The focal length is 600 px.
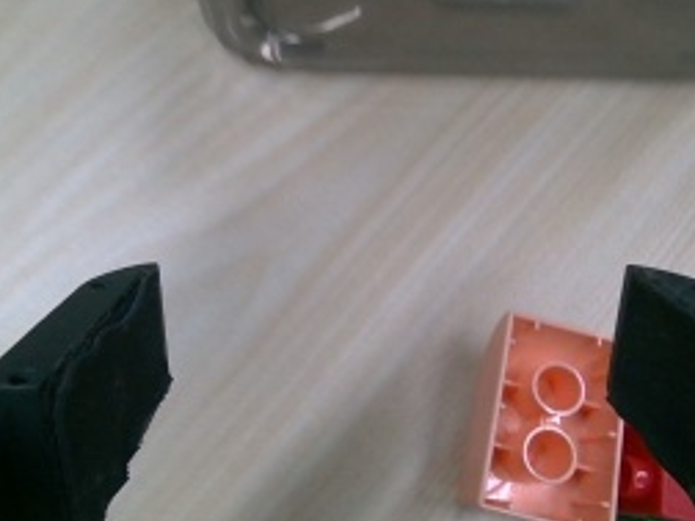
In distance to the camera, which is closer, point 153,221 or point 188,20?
point 153,221

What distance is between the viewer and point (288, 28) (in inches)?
7.87

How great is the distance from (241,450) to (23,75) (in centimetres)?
13.6

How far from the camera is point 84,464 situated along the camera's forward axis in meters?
0.069

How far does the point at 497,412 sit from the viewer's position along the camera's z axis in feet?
0.467

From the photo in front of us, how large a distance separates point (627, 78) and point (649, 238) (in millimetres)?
58

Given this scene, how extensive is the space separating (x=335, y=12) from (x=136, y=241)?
4.01 inches

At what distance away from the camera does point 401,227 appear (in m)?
0.182

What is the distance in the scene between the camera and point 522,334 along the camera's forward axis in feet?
0.491

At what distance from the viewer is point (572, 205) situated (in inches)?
7.46

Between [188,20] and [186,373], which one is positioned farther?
[188,20]

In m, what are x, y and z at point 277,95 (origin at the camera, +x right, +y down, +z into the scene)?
(-0.023, -0.053, 0.193)

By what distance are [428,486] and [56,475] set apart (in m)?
0.114

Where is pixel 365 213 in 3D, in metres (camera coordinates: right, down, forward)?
(0.005, -0.014, 0.182)

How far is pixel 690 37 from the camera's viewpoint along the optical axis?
214 mm

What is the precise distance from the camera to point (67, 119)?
7.25 inches

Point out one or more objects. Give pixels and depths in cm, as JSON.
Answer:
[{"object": "red brick", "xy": [646, 483], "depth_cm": 13.5}]
